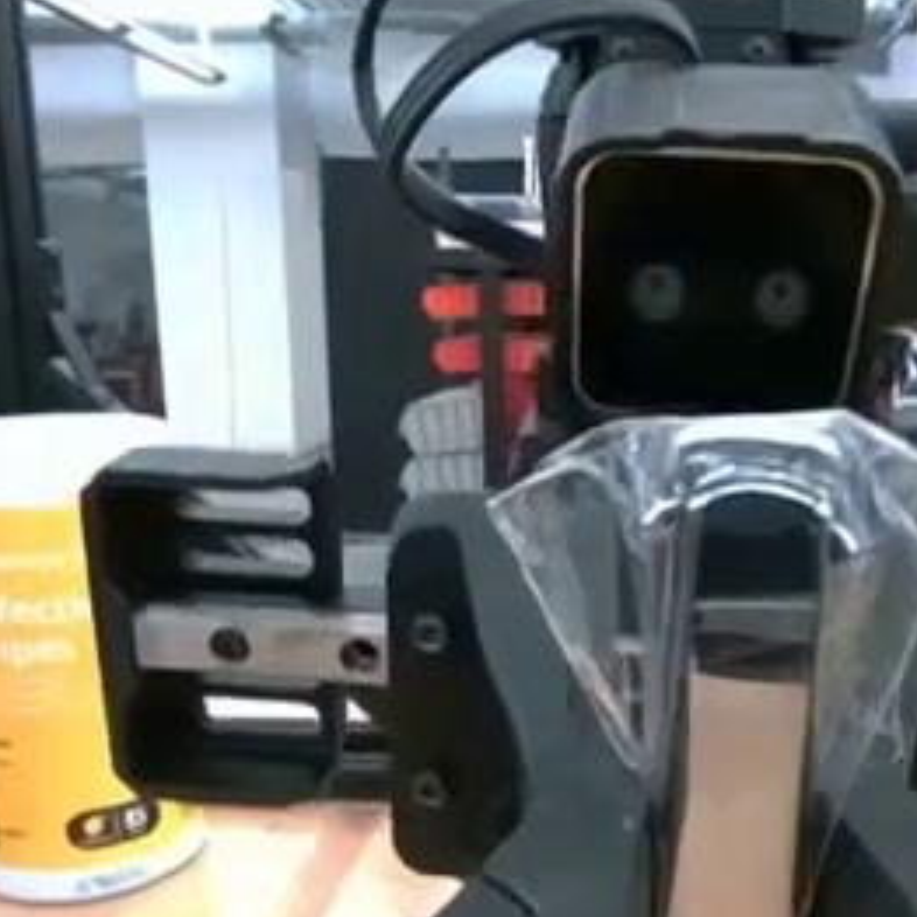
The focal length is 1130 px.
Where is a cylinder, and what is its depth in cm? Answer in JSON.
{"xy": [78, 841], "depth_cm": 50.6}
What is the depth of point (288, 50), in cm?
510.2
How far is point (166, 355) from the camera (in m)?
5.255
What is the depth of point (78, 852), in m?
0.507
